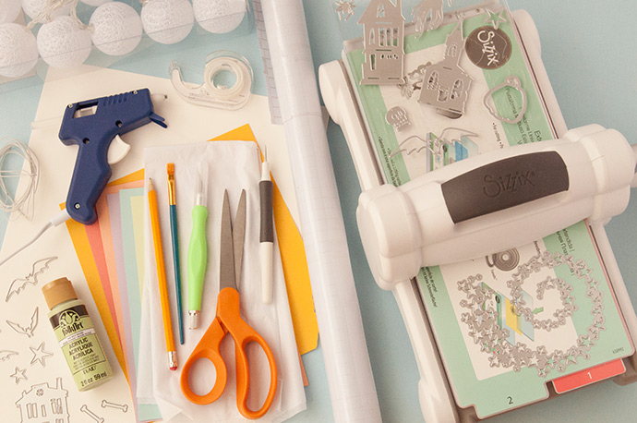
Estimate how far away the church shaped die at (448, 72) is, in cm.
62.6
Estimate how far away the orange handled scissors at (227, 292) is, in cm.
62.6
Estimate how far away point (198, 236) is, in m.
0.655
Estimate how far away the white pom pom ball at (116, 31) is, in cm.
71.6
